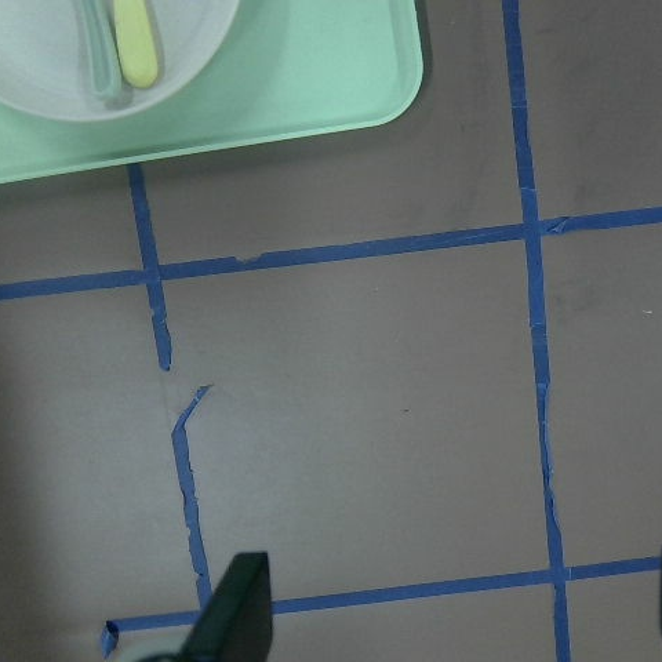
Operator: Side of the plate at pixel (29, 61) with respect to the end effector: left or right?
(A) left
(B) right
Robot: (A) left
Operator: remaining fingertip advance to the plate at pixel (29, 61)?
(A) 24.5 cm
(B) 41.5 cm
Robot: (A) 24.5 cm
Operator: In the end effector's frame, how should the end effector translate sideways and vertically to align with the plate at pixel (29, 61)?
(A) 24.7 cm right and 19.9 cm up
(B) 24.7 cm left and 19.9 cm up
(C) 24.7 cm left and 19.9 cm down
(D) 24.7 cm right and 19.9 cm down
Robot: (B) 24.7 cm left and 19.9 cm up
